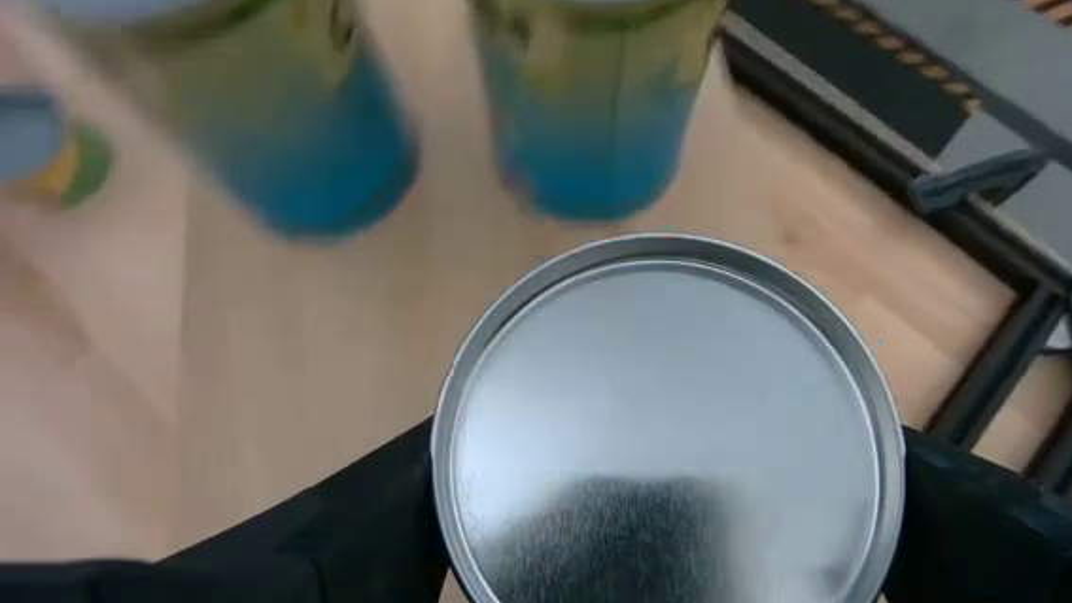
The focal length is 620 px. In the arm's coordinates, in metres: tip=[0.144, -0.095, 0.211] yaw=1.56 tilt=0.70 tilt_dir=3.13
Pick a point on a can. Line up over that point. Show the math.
Can: pixel (666, 448)
Where the gripper would land: (662, 433)
Offset right in the picture ≈ -0.001 m
Offset up in the picture ≈ -0.005 m
Picture right, in the arm's axes = (cos(yaw), sin(yaw)) = (cos(1.56), sin(1.56)) = (0.011, 1.000)
Picture up, in the arm's axes = (-sin(yaw), cos(yaw)) = (-1.000, 0.011)
Move = offset right × picture right + offset up × picture up = -0.001 × (0.011, 1.000) + (-0.005) × (-1.000, 0.011) = (0.005, -0.001) m
New position = tip + move = (0.144, -0.095) + (0.005, -0.001) = (0.149, -0.096) m
Length of the move = √(0.005² + (-0.001)²) = 0.005 m
Lined up to begin with (within 0.02 m)? 0.005 < 0.02, so yes
